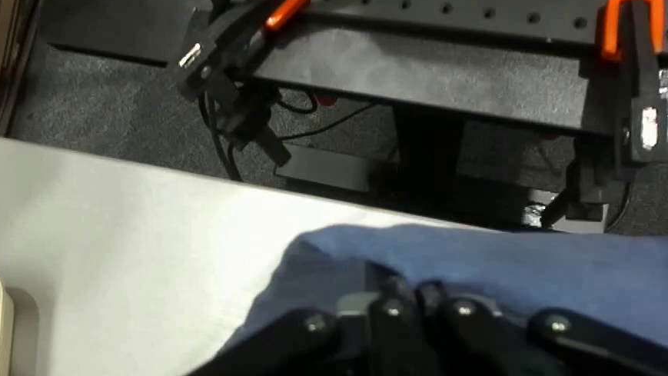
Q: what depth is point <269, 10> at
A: 36.5 cm
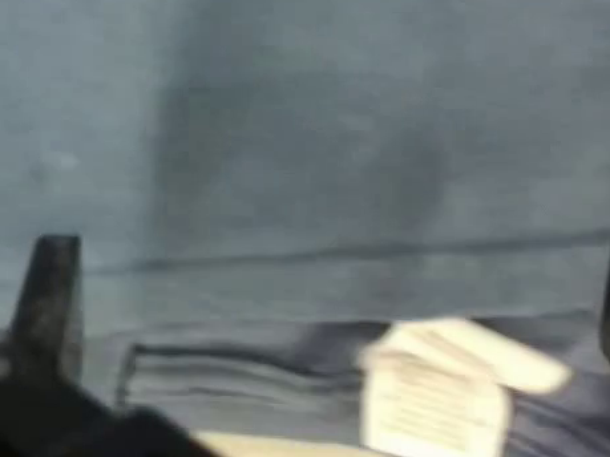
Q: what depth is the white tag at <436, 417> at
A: 22.5 cm
